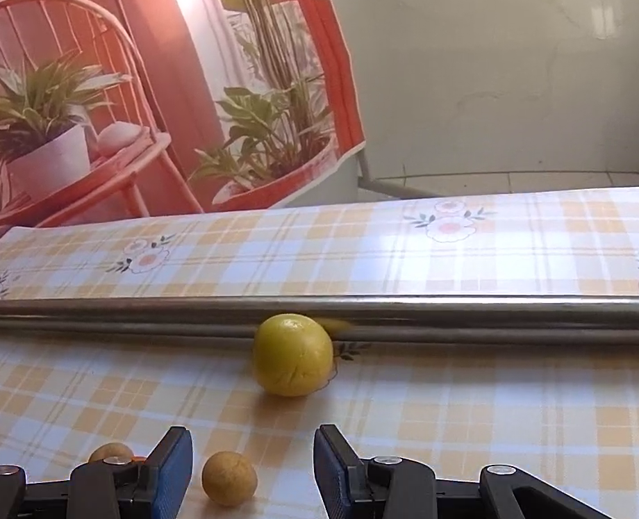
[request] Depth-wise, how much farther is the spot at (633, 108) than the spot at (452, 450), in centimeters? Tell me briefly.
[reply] That's about 91.0 cm.
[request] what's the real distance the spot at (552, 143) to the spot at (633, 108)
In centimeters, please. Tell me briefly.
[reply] roughly 25.7 cm
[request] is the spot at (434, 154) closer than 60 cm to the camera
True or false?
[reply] false
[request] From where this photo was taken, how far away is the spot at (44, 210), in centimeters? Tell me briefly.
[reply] Around 75.6 cm.
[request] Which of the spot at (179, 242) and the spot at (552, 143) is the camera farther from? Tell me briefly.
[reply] the spot at (552, 143)
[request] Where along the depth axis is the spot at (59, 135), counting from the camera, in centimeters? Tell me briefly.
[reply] It's roughly 74.2 cm from the lens.
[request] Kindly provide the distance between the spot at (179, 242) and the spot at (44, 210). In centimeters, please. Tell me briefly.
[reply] Somewhere around 42.5 cm.
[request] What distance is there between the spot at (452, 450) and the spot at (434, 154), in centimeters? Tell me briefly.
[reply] roughly 122.0 cm
